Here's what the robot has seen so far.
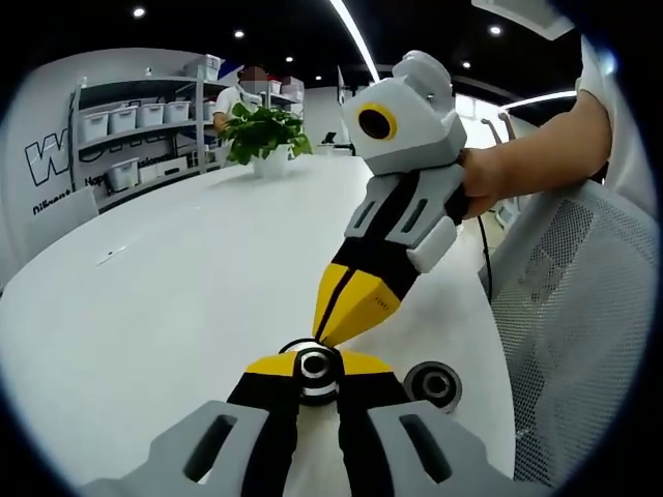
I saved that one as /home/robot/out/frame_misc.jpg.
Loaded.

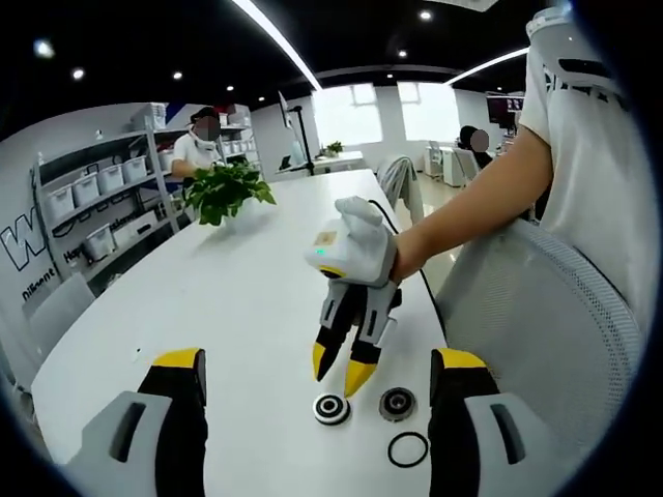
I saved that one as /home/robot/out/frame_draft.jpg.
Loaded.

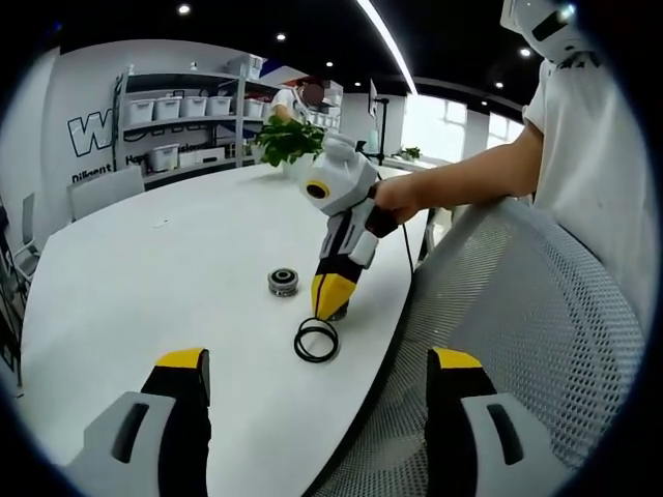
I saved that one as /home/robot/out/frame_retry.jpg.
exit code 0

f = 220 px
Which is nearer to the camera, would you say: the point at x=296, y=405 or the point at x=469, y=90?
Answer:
The point at x=296, y=405.
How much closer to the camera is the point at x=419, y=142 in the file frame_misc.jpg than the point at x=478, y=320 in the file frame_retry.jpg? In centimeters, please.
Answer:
5.3cm.
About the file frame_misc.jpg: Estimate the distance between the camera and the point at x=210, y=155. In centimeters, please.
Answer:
213.3cm.
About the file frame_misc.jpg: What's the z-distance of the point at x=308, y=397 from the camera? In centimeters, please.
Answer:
10.7cm.
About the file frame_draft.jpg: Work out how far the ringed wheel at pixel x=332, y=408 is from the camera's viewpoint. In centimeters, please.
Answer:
20.2cm.
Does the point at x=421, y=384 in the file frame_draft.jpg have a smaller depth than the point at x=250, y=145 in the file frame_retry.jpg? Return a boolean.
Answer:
True
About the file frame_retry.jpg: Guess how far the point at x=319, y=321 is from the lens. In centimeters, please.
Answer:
24.8cm.
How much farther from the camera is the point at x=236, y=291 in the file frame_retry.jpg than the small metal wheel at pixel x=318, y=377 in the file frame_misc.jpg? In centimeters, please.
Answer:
16.7cm.
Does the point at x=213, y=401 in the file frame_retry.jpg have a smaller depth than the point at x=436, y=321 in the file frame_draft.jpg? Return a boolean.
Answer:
True
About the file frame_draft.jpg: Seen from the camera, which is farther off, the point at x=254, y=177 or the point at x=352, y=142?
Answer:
The point at x=352, y=142.
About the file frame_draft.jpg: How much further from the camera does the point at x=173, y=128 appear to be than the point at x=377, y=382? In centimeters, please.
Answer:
165.3cm.
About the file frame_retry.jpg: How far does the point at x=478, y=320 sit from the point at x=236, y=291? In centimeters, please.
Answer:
29.2cm.
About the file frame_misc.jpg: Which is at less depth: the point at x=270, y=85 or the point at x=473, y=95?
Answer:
The point at x=270, y=85.
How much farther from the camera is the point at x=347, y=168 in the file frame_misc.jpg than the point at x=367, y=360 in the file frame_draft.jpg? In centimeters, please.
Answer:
80.3cm.
